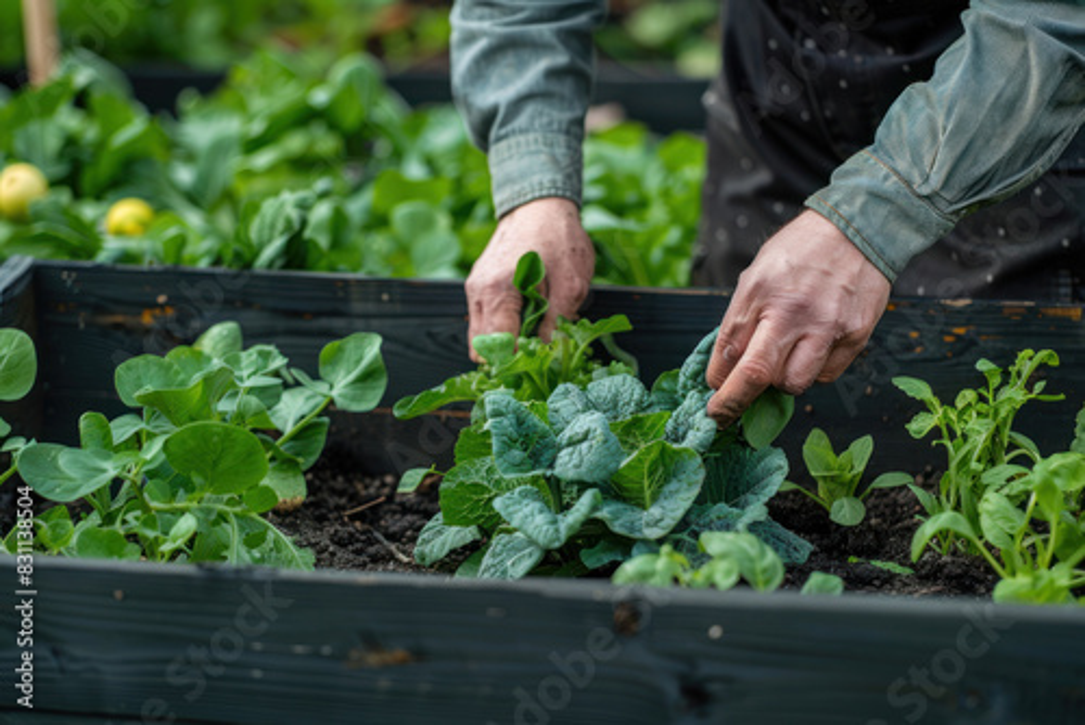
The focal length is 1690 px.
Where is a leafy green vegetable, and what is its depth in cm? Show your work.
Pixel: (591, 461)
Opposite edges: (396, 409), (782, 478)
Size in pixels = √((782 − 396)² + (478 − 409)²) = 392 px
Actual size ≈ 25.6 cm
Distance = focal length × actual size ÷ size in pixels = 1690 × 25.6 ÷ 392 = 110.4 cm
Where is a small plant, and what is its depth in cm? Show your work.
Pixel: (721, 567)
Opposite edges: (623, 563), (843, 582)
Size in pixels = √((843 − 623)² + (582 − 563)²) = 221 px
Actual size ≈ 12.8 cm
Distance = focal length × actual size ÷ size in pixels = 1690 × 12.8 ÷ 221 = 97.9 cm
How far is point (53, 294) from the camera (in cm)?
137.3
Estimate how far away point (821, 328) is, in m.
1.096
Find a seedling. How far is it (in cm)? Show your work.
Pixel: (843, 476)
Opposite edges: (803, 456), (903, 485)
Size in pixels = √((903 − 803)² + (485 − 456)²) = 104 px
Actual size ≈ 7.4 cm
Distance = focal length × actual size ÷ size in pixels = 1690 × 7.4 ÷ 104 = 120.2 cm
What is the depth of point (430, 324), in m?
1.373
